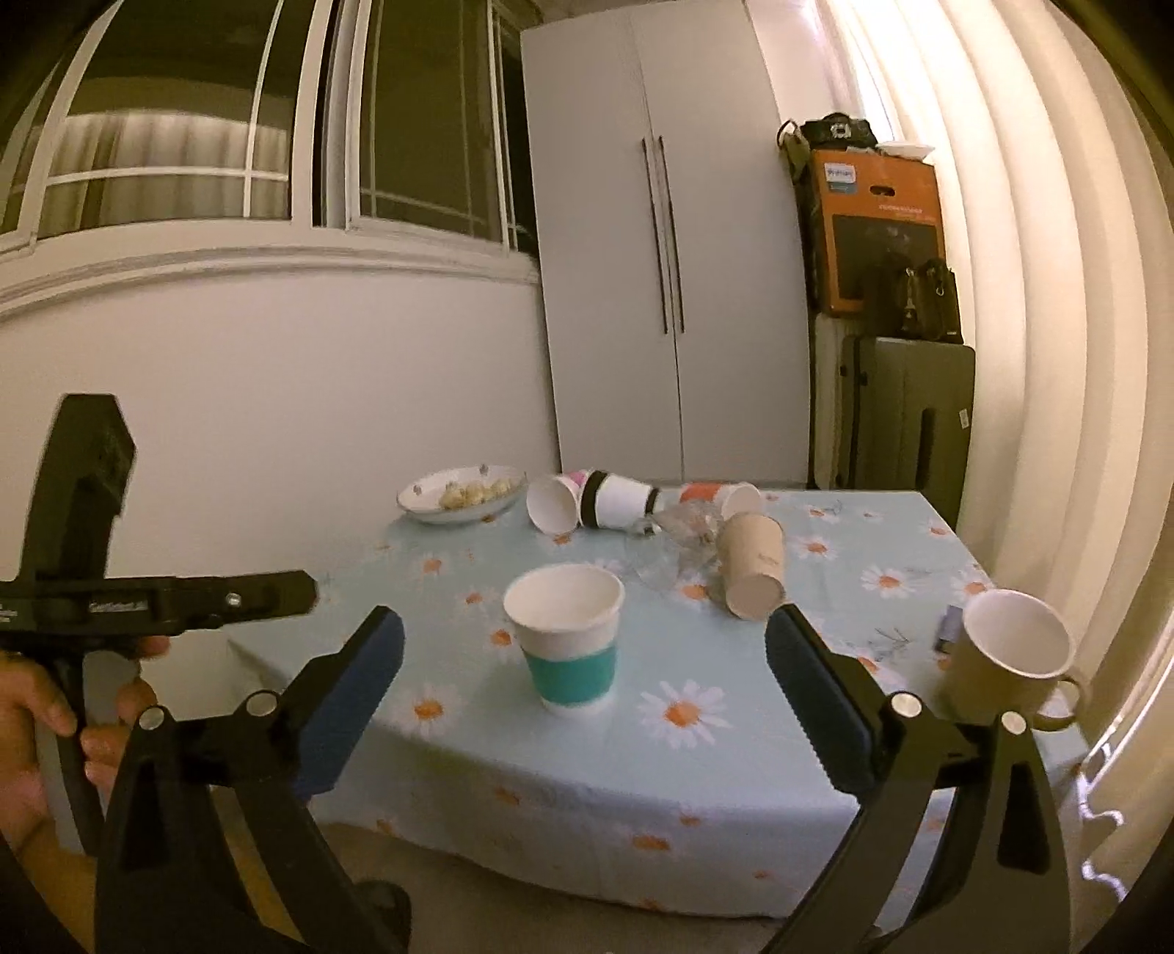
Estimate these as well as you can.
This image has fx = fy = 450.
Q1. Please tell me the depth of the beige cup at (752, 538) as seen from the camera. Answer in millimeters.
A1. 378 mm

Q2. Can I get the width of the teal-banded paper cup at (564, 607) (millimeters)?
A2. 61 mm

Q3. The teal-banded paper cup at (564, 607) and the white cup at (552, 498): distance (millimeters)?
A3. 284 mm

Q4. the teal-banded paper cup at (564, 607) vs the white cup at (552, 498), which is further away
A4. the white cup

